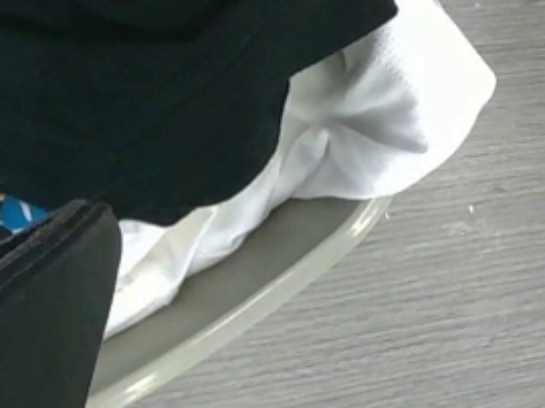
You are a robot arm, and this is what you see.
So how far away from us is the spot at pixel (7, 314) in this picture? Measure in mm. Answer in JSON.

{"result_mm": 108}

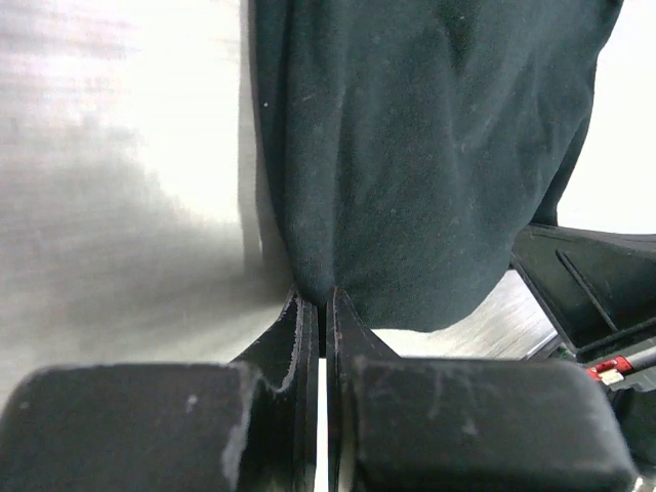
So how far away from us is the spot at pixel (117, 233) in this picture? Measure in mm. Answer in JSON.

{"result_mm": 101}

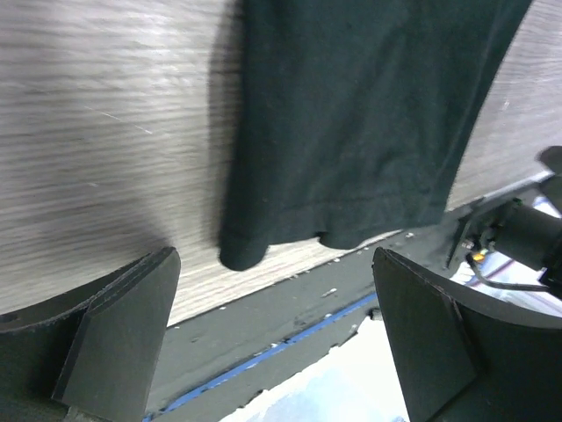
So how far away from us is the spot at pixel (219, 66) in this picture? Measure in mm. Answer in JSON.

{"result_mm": 126}

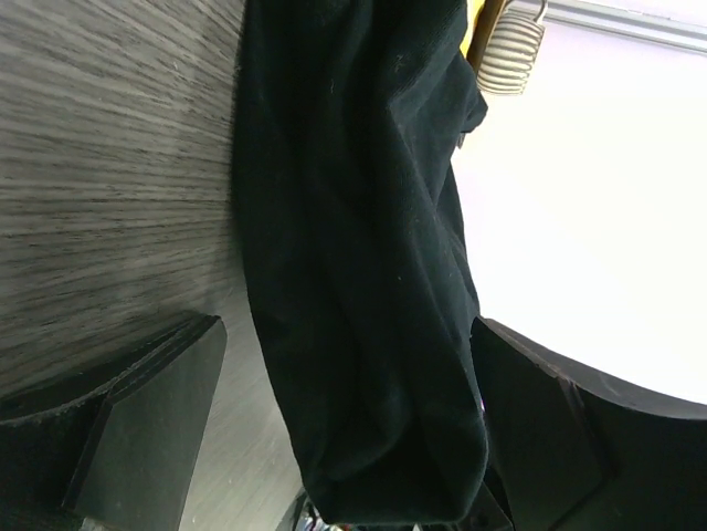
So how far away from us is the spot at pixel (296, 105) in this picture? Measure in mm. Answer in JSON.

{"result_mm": 131}

